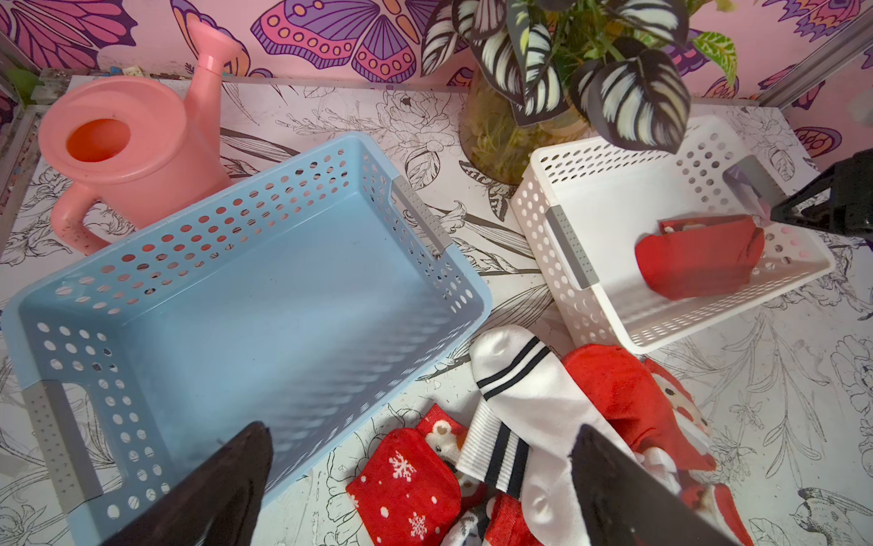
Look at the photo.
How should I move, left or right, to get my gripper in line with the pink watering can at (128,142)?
left
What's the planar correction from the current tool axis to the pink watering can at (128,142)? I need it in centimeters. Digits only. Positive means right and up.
-22.8, 6.2
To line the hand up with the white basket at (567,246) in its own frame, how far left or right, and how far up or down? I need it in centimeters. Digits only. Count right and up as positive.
14.1, -2.9
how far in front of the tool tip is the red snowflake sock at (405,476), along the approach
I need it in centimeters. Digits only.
9.2
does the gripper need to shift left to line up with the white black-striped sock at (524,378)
No.
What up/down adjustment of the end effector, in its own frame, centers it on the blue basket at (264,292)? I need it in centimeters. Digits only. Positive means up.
-7.6
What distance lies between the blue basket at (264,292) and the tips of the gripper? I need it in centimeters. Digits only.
27.5
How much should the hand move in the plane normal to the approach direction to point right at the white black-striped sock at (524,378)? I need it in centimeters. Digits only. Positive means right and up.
9.4, -12.4
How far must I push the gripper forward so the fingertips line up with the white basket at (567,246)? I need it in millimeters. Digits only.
210
